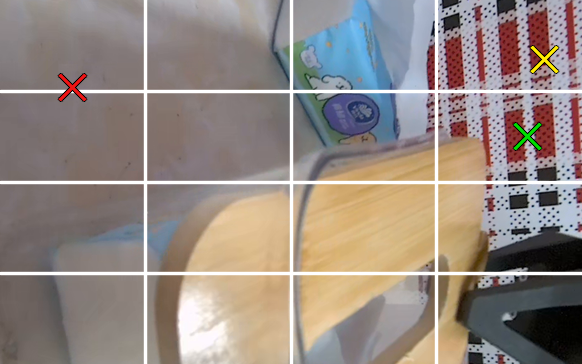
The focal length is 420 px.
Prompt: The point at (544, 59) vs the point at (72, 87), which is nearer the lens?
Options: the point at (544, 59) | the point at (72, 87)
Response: the point at (72, 87)

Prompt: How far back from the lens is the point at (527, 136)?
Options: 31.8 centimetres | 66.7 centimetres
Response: 66.7 centimetres

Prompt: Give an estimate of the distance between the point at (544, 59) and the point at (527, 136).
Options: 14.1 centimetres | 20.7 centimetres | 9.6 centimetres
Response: 9.6 centimetres

